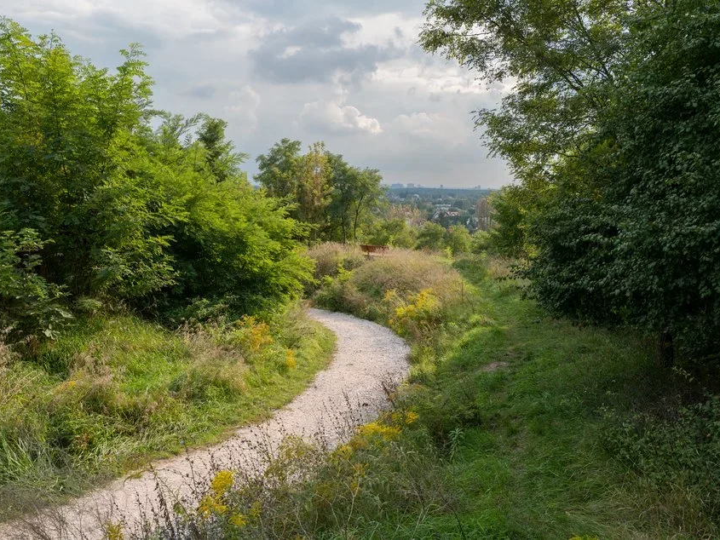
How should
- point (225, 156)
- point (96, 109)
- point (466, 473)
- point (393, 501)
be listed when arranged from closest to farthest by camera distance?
point (393, 501) < point (466, 473) < point (96, 109) < point (225, 156)

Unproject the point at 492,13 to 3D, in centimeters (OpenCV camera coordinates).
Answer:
(303, -591, 1040)

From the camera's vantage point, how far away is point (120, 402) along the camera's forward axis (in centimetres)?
647

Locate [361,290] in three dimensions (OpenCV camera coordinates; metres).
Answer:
(0.06, 0.86, 19.32)

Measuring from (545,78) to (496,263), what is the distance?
14461 millimetres

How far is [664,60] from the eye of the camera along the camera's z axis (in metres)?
5.54

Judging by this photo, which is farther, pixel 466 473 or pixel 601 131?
pixel 601 131

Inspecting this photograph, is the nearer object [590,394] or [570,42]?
[590,394]

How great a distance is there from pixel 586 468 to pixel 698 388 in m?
2.31

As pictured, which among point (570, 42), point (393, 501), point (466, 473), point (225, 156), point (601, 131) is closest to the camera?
point (393, 501)

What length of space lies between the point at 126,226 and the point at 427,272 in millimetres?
12956

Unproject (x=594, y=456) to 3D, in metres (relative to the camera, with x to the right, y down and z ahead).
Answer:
(2.58, 2.06, 5.03)

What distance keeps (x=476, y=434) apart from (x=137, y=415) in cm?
493

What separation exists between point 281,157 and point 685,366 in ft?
101

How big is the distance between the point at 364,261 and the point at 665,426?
1813 centimetres

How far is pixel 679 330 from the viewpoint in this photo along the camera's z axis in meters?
4.98

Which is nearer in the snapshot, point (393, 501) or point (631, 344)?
point (393, 501)

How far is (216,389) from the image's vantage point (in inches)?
305

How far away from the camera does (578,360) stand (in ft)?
27.6

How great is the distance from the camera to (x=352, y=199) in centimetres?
3497

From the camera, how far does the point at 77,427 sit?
587cm

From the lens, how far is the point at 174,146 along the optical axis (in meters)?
11.6

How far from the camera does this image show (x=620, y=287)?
16.4 feet
